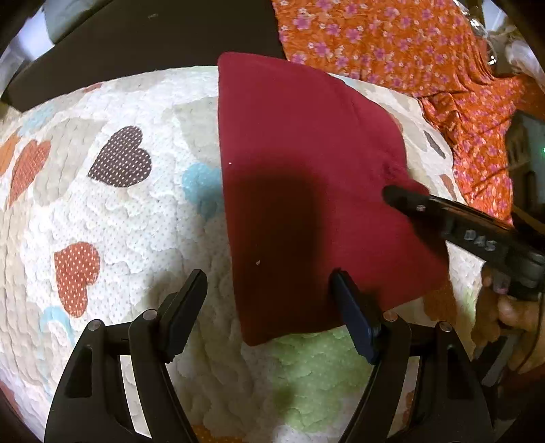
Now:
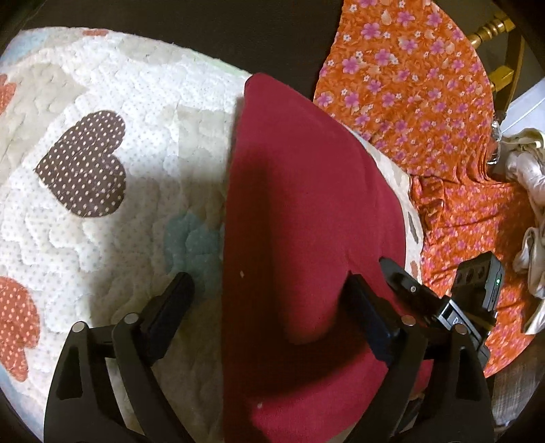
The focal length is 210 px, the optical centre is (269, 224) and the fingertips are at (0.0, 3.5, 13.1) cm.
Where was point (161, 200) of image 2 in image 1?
[176, 161]
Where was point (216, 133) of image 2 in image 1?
[205, 112]
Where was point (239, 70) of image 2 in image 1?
[214, 66]
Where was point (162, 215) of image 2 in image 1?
[179, 169]
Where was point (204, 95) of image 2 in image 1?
[190, 93]
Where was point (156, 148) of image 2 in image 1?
[166, 135]
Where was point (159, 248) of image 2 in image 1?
[180, 189]
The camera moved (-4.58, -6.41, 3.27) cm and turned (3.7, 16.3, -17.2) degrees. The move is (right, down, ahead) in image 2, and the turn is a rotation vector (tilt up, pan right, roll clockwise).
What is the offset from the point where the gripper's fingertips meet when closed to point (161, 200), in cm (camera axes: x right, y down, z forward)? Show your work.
Same point in image 1: (176, 161)
Lens distortion: too large to triangulate
Depth ≈ 12.2 cm
Right of the camera ≈ -6.9 cm
Down from the camera ≈ -1.5 cm
Offset = (right, down, depth) - fingertips = (-6.9, -1.5, 12.2) - (0.0, 3.5, 13.1) = (-6.9, -5.0, -0.9) cm
Would the fingertips close on that exact spot? no
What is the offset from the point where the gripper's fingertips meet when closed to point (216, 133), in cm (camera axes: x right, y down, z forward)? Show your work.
Same point in image 1: (205, 112)
Lens distortion: large, but it mostly cancels out here
Corrected for the turn = (205, 112) rotated by (-3.7, -16.3, 17.2) degrees = (176, 94)
Disparity in x = 176 - 216 = -40 px
Pixels from centre = 176 - 269 = -93 px
Depth = (focal length × move right - pixels from centre × move ahead) / disparity = (210 × (-4.58) - (-93) × 3.27) / (-40) = (-961.8 - (-304.11)) / (-40) = -657.69 / (-40) = 16.4 cm
Right of the camera ≈ -4.5 cm
Down from the camera ≈ -7.7 cm
Offset = (right, down, depth) - fingertips = (-4.5, -7.7, 16.4) - (0.0, 3.5, 13.1) = (-4.5, -11.2, 3.3) cm
Would the fingertips close on that exact spot? no
